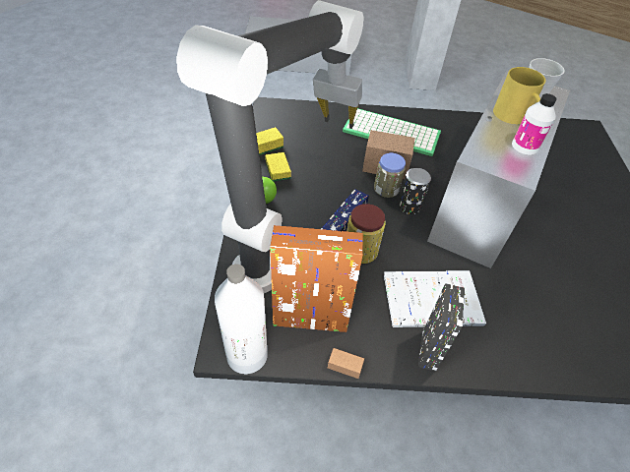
the can @ column 413, row 191 or the box @ column 314, row 276 nearer to camera
Return JSON.
=> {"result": "box"}
At what distance from the camera does the jar @ column 370, row 227 appear in cm? Return JSON.
=> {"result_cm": 108.6}
delta depth pixel column 466, row 118 vs pixel column 360, row 363 in cm? Return JSON.
=> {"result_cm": 63.6}
Please report the distance between the lens and pixel column 529, row 144. Report lengths in cm. Return JSON.
=> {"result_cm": 104.4}
How far would I have to move to get from pixel column 529, row 144 to the jar @ column 370, row 227 in a straight line in cm? Return JSON.
=> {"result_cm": 39.8}
Say the depth of pixel column 436, row 183. Report lengths in cm. Return JSON.
=> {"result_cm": 139.8}
Can you tell how far pixel column 244, row 300 is from the camera in cm? Return JSON.
=> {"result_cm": 80.0}
